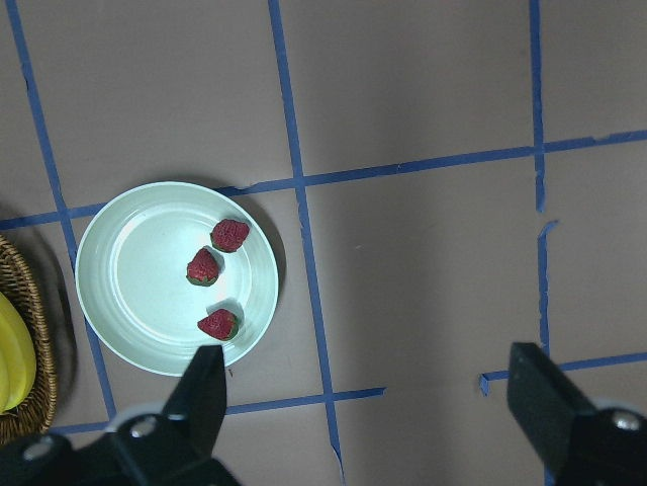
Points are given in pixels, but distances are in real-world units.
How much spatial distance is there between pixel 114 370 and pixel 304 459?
0.230 m

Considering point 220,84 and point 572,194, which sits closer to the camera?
point 220,84

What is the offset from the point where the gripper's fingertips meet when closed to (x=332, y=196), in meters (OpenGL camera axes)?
(-0.011, 0.082, -0.309)

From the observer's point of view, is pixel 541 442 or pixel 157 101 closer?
pixel 541 442

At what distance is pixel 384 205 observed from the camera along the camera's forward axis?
0.471 metres

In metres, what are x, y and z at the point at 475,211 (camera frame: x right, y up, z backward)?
(0.144, 0.030, -0.474)

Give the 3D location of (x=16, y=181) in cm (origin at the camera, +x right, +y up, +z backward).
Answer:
(-30.7, 5.8, -45.9)

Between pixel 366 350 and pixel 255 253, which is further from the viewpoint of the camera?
pixel 366 350

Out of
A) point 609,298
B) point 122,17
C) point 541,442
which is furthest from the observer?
point 609,298

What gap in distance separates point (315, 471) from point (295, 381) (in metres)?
0.114

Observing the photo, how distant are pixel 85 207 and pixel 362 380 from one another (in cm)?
33.5

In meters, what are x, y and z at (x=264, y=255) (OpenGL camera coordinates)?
(-0.066, -0.014, -0.466)

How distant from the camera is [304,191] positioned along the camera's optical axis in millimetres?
467

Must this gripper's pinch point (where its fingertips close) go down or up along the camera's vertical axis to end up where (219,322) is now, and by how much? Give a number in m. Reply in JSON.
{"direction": "down", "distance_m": 0.042}

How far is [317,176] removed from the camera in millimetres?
464

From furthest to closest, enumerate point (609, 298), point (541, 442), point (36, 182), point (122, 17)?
point (609, 298) → point (36, 182) → point (122, 17) → point (541, 442)

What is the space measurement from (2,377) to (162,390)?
0.147 metres

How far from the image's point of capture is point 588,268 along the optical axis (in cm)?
49.0

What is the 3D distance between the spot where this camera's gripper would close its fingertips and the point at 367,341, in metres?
0.351

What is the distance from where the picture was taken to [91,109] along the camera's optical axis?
0.446m

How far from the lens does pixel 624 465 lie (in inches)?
3.31

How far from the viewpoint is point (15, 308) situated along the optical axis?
478 mm

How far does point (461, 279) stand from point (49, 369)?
1.375ft

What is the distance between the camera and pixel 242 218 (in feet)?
1.498

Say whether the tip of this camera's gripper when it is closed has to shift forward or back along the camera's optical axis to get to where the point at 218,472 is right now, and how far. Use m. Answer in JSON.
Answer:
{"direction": "back", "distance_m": 0.081}

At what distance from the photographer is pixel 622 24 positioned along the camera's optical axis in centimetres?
43.9

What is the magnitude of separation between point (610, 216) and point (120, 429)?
506mm
